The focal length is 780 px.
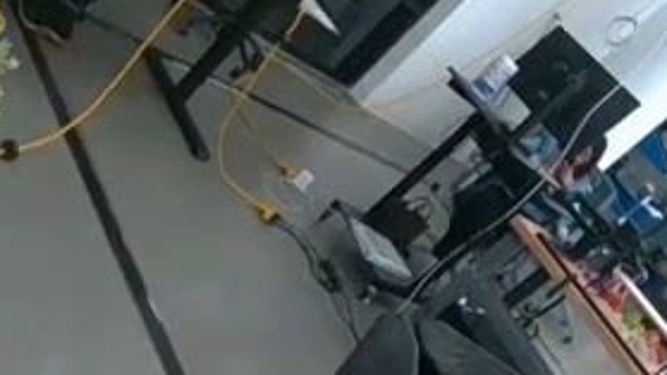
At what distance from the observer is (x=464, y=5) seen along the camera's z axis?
18.278 ft

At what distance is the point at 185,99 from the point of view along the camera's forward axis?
11.244ft

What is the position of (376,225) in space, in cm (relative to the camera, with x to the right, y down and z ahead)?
(21.9, 19.4, 388.7)

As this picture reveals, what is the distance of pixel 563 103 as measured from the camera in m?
3.187

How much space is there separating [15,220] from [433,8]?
4138 millimetres

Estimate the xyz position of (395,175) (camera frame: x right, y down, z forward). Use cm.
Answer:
(43.2, -8.0, 533.7)

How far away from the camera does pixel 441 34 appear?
5.706 metres

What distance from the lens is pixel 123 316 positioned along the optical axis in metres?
2.211

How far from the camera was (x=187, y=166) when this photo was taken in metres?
3.165

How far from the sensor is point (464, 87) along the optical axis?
3505 millimetres

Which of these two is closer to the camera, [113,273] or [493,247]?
[113,273]

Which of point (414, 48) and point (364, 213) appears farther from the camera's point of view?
point (414, 48)

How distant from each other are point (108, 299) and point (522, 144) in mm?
1844

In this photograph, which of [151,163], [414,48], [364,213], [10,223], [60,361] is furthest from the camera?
[414,48]

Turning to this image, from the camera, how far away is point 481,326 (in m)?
2.898

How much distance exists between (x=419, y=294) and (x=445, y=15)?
8.833 ft

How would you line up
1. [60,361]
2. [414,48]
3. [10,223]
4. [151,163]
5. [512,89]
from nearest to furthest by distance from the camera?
[60,361] < [10,223] < [151,163] < [512,89] < [414,48]

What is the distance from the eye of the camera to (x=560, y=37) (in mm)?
3487

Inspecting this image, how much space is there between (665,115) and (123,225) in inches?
163.62

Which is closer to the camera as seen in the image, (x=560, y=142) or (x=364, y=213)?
(x=560, y=142)

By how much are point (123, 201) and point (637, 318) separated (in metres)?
2.047

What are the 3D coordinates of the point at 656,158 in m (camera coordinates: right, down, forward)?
(2.217, -0.195, 5.260)

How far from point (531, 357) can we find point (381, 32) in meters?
3.500
